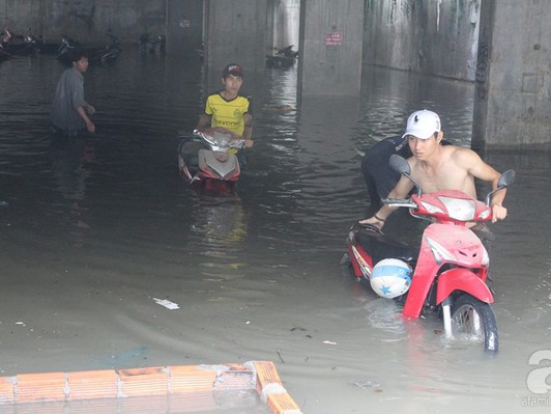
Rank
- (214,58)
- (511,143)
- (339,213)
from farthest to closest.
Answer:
(214,58), (511,143), (339,213)

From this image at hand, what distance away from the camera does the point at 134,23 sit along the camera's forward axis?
4334 centimetres

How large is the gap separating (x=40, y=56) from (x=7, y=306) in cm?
3025

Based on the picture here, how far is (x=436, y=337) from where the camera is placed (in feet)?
18.0

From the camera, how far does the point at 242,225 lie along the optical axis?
27.9 feet

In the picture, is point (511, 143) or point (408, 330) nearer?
point (408, 330)

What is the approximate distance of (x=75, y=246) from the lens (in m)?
7.53

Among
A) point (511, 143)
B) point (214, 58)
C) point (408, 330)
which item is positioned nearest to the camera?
point (408, 330)

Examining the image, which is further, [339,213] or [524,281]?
[339,213]

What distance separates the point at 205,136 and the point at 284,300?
12.6ft

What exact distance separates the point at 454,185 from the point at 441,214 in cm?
84

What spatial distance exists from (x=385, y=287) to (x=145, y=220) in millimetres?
3299

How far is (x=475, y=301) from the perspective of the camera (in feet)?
17.3

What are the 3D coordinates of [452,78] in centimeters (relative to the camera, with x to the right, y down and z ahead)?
(568, -413, 2875)

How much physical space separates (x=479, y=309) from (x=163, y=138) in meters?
9.40

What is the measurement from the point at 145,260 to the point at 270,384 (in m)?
2.94

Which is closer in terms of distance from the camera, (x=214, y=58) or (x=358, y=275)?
(x=358, y=275)

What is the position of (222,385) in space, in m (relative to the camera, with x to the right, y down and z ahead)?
(-0.27, 0.91, 4.56)

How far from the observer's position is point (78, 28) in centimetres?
4182

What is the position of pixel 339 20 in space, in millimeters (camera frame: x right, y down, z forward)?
(1567, -4587, 21994)

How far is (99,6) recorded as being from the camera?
42.3m

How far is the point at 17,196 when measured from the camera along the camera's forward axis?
9328 millimetres

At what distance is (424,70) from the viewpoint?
31.0m
